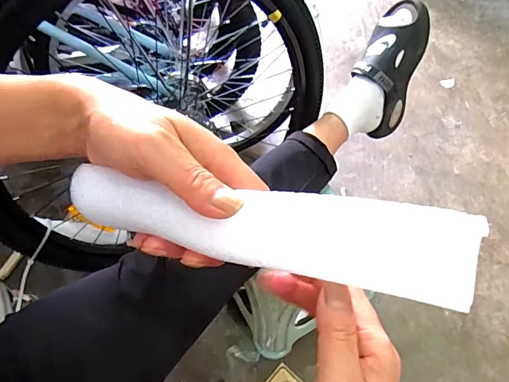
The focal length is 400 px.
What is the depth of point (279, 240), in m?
0.223
